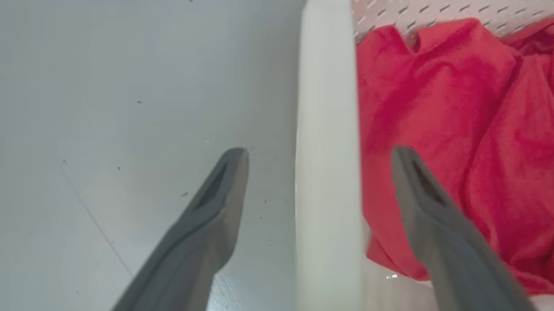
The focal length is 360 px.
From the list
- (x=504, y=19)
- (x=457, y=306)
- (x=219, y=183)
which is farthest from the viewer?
(x=504, y=19)

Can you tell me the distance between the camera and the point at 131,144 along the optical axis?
0.22m

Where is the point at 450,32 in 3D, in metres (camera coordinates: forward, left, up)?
(0.179, -0.094, 0.066)

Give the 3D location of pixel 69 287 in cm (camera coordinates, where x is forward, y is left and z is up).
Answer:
(21.9, 11.1, -7.1)

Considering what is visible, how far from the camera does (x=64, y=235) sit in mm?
219

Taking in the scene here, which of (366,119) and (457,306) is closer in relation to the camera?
(457,306)

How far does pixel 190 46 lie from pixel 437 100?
0.483 ft

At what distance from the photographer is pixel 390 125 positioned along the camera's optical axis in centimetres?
19.4

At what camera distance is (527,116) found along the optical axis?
0.567ft

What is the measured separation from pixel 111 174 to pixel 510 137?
0.22 metres

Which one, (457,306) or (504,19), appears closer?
(457,306)

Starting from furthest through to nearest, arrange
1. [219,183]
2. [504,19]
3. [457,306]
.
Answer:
1. [504,19]
2. [219,183]
3. [457,306]

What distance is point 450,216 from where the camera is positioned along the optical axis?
7.1 cm

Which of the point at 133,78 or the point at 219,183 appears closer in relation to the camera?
the point at 219,183

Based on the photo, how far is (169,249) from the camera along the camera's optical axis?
0.08 m

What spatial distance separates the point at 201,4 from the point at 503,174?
0.20m

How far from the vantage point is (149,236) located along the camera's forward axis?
0.22 metres

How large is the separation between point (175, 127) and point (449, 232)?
17.9 centimetres

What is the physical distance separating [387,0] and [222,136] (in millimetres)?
120

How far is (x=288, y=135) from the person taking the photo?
218mm

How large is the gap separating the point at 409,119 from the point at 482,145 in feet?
0.14

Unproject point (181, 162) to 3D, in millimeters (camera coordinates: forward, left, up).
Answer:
(220, 54, -3)

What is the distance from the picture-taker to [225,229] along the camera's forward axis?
8.6cm
